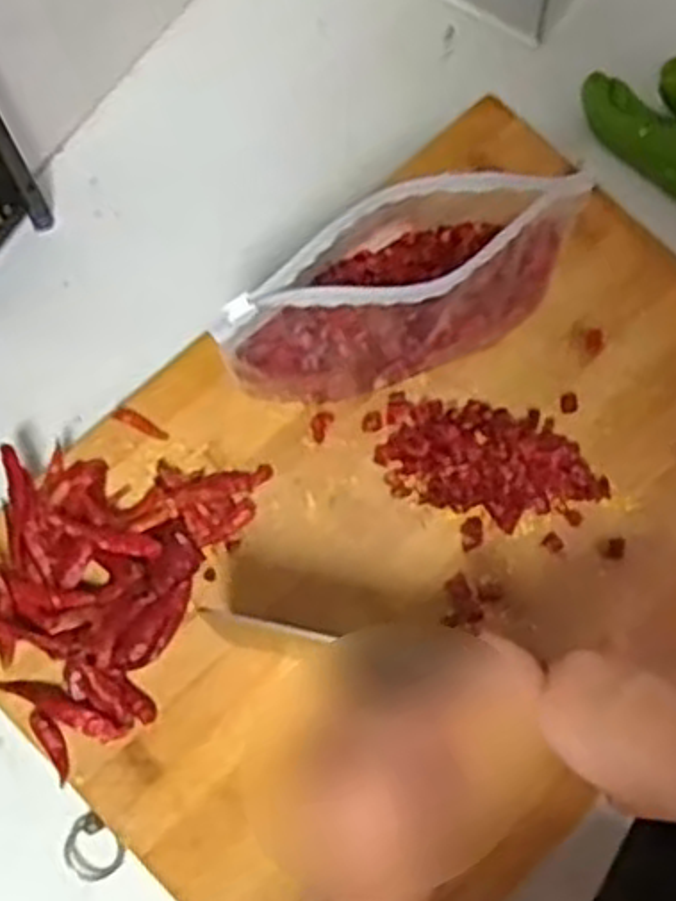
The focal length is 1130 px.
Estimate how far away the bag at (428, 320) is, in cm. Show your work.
Endpoints: (215, 342), (591, 185)
Physical size ≈ 19.8 cm
Apparent size = √((591 - 215)² + (342 - 185)²) = 407 px
Distance from the camera = focal length · physical size / apparent size = 1130 · 19.8 / 407 = 55.0 cm
